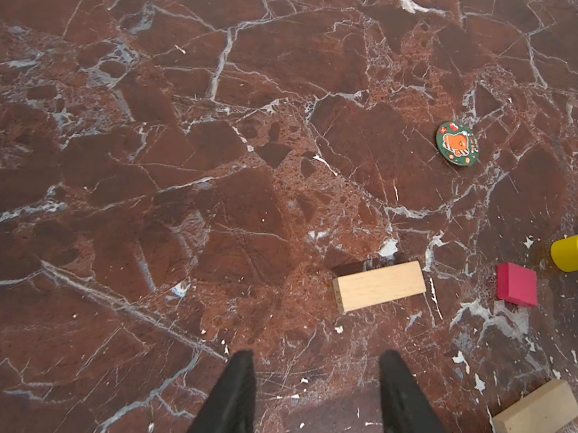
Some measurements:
Quick one: left or right to back the gripper off from the magenta cube at (518, 279)?

Left.

Given the magenta cube at (518, 279), is the round badge down or up from it in the picture?

Up.

which way should the gripper go, right or left, to give the round badge more room?

Left.

